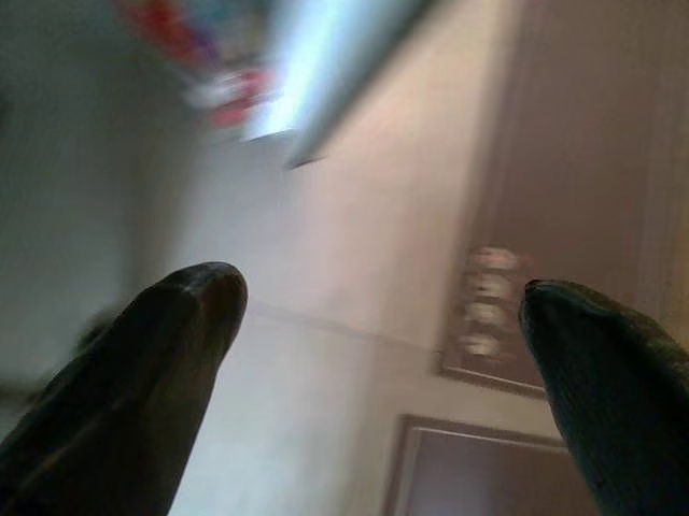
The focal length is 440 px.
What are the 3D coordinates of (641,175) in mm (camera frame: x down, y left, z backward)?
(-149, -569, -834)

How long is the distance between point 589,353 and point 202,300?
0.07 meters

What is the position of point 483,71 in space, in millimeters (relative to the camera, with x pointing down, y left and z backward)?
(-324, -248, -775)

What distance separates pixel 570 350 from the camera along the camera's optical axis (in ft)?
0.26

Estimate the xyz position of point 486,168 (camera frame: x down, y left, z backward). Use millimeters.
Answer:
(-149, -248, -764)

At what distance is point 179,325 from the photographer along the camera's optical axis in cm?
6.8

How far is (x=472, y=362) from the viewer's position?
0.70 metres

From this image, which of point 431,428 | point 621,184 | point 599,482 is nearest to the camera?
point 599,482

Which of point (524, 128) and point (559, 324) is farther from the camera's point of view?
point (524, 128)

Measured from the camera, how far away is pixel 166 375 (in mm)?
63

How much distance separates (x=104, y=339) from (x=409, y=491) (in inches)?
28.01

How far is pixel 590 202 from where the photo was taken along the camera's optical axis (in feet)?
2.67

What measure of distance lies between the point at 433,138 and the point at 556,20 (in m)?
0.35

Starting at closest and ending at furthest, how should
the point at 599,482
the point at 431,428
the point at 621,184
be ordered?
1. the point at 599,482
2. the point at 431,428
3. the point at 621,184

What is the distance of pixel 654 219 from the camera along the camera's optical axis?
840mm

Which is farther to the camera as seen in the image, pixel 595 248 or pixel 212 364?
pixel 595 248

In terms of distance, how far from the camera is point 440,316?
70.8 cm

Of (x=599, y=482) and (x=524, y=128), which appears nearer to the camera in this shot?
(x=599, y=482)

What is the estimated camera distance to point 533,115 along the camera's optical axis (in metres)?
0.80

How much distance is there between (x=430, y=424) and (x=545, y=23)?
0.75 meters

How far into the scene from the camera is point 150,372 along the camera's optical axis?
0.197 ft

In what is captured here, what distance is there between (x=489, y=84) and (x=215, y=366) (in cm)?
81.2

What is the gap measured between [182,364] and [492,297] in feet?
2.27
